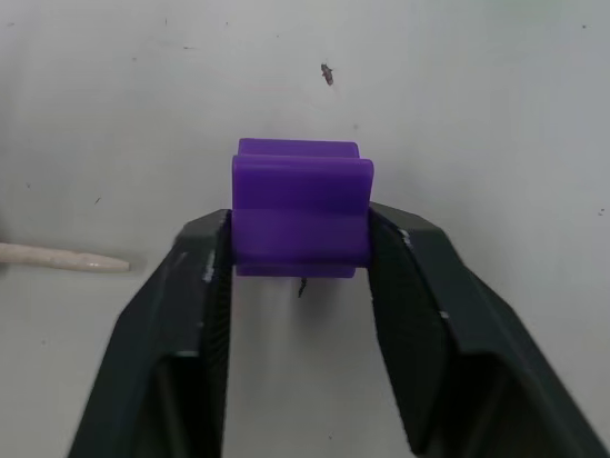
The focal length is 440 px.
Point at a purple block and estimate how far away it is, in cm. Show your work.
Pixel: (302, 208)
Endpoints: (232, 206), (368, 211)
Apparent size = √((368 - 232)² + (211 - 206)²) = 136 px
True size ≈ 2.8 cm
Depth = focal length · true size / apparent size = 440 · 2.8 / 136 = 9.1 cm
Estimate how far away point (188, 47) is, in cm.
14.6
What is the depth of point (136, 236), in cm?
11.9
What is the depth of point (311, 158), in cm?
9.0
